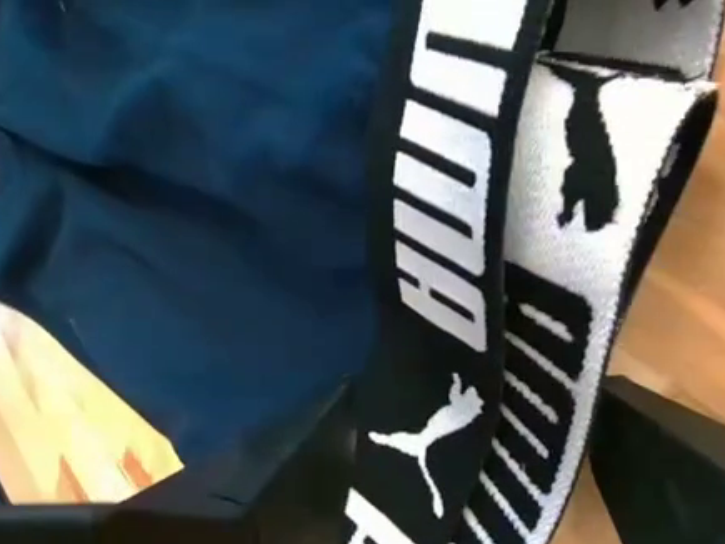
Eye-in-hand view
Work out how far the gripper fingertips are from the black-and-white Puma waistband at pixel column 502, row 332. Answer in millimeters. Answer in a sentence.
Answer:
The gap between the jaw tips and the black-and-white Puma waistband at pixel column 502, row 332 is about 21 mm.
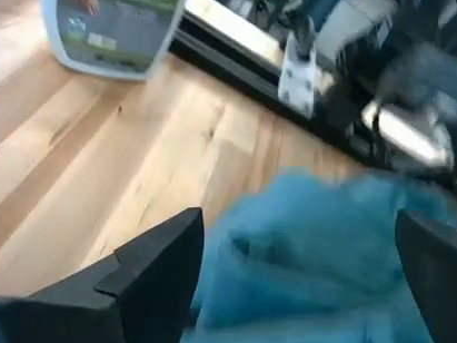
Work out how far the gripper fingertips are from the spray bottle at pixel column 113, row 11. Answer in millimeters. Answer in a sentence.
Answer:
The gap between the jaw tips and the spray bottle at pixel column 113, row 11 is about 270 mm.
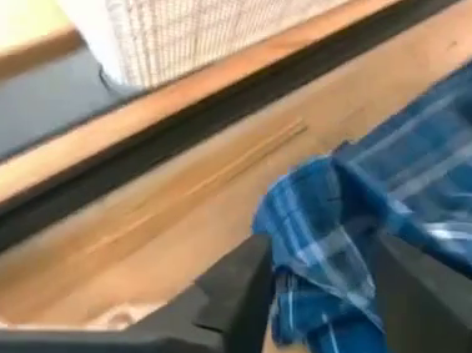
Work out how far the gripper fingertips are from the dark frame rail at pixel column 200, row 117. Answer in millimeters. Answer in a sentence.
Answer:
The gap between the jaw tips and the dark frame rail at pixel column 200, row 117 is about 174 mm.
